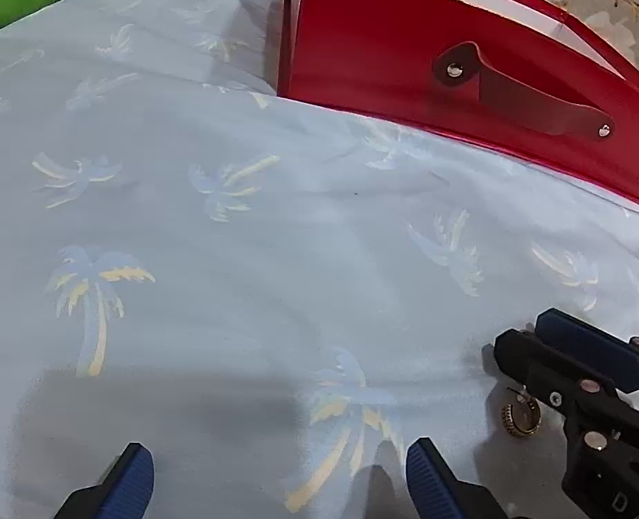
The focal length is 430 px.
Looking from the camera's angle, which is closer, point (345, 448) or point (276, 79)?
point (345, 448)

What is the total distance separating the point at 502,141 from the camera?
0.889ft

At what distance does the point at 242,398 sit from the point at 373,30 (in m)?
0.20

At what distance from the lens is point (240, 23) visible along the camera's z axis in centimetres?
33.1

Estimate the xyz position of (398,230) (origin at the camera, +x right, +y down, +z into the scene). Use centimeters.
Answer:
(3.6, -1.4, 19.3)

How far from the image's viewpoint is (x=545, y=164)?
0.905 ft

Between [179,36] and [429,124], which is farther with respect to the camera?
[179,36]

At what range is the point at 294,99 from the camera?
25.2 cm

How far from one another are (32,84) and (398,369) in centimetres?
29.8

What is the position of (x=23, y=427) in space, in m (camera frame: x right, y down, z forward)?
(-0.094, 0.050, 0.104)

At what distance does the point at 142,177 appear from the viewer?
18.5cm

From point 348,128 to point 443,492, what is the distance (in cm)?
19.5

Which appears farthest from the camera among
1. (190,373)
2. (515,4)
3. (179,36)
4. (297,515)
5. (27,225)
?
(515,4)

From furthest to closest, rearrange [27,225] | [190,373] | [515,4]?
[515,4]
[27,225]
[190,373]

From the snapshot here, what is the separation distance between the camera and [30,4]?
34.1 centimetres

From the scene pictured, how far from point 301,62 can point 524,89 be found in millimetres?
126

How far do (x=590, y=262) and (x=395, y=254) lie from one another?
134 millimetres

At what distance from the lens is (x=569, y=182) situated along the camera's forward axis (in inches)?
10.56

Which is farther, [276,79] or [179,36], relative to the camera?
[179,36]

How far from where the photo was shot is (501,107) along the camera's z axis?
21.7 cm

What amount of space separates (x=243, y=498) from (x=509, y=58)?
0.869ft

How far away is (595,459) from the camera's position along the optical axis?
8.1cm

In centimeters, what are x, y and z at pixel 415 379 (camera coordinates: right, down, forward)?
(3.5, 4.2, 14.5)
